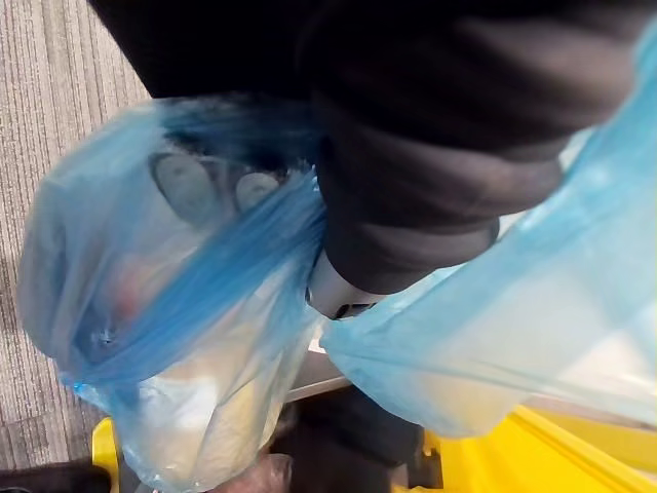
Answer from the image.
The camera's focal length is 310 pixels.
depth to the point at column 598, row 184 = 18.3 cm
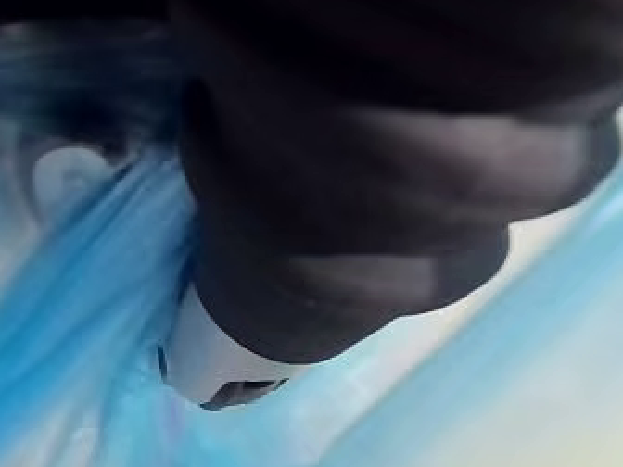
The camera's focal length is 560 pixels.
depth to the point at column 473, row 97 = 5.9 cm
